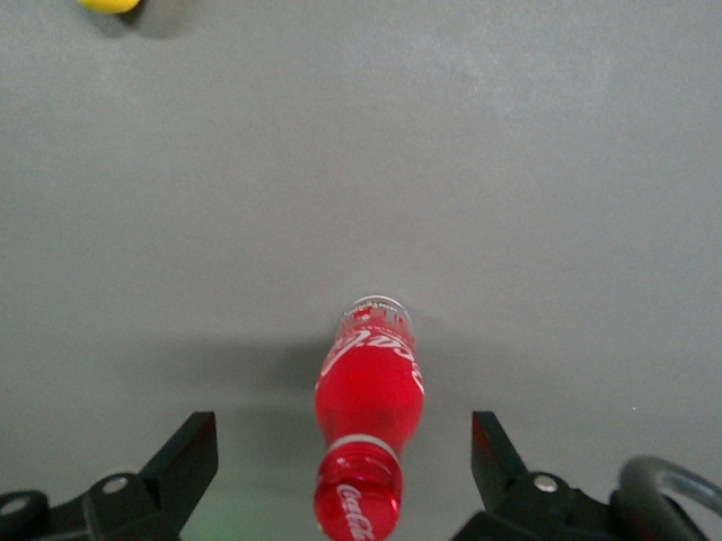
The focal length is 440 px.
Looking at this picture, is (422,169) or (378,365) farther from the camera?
(422,169)

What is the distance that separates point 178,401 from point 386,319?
0.186 meters

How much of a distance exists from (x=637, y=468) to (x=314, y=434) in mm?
242

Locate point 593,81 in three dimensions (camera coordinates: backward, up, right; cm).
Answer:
(-28.2, 12.4, 14.9)

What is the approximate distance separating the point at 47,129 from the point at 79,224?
0.222ft

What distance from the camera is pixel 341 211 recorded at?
0.300 m

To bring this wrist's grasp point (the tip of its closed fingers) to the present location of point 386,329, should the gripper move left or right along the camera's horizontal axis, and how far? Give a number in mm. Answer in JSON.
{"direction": "right", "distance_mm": 20}

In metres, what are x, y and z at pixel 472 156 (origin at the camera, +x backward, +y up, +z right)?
(-0.292, 0.077, 0.071)

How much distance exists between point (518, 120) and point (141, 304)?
29.3cm

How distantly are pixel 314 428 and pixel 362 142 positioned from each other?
0.210 metres

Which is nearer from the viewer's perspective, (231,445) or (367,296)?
(367,296)

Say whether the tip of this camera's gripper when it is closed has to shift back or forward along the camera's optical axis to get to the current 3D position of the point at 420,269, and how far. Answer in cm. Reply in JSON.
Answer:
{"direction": "forward", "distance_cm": 15.0}

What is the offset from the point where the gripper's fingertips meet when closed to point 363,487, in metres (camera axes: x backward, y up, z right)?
(0.037, -0.006, 0.009)

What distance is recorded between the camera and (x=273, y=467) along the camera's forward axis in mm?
330

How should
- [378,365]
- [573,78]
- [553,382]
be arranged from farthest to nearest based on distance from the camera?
1. [553,382]
2. [573,78]
3. [378,365]

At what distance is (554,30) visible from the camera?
27.8 centimetres

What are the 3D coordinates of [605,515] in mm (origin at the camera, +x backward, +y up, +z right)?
(-90, -51, 50)

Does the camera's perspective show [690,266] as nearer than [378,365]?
No

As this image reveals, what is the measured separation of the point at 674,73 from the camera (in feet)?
0.917

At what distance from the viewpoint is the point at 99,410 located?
327 mm

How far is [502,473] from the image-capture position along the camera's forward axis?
0.102m

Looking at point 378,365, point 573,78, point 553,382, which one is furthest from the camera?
point 553,382

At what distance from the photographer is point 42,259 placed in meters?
0.311

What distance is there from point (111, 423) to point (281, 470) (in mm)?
135

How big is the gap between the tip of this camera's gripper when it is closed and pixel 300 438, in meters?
0.190

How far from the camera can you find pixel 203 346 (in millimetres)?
317

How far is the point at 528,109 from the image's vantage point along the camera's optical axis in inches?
11.25
